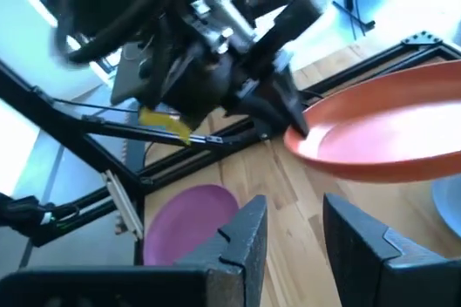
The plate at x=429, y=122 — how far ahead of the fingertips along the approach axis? Approx. 13.4 cm.
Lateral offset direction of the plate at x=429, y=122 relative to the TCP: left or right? Right.
